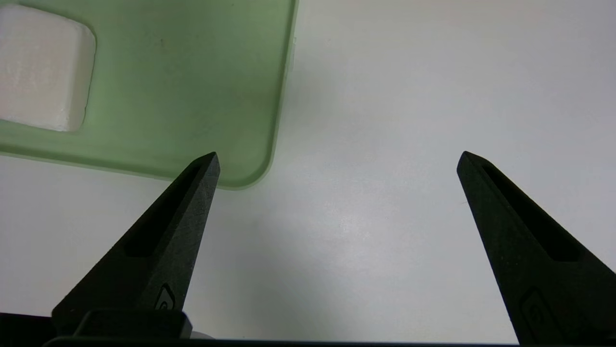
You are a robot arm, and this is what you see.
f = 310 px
Prompt: Tell me the distance from the viewpoint to the tray at pixel 192,72. Tell me briefly.
Response: It's 270 millimeters away.

Prompt: Of the white block at pixel 40,68 and the spot at pixel 429,208, which one is farther from the camera? Tell me briefly.
Response: The spot at pixel 429,208.

Prompt: Can you tell how far the spot at pixel 436,293 is from the camera? Tell me briefly.
Response: Roughly 315 millimeters from the viewpoint.

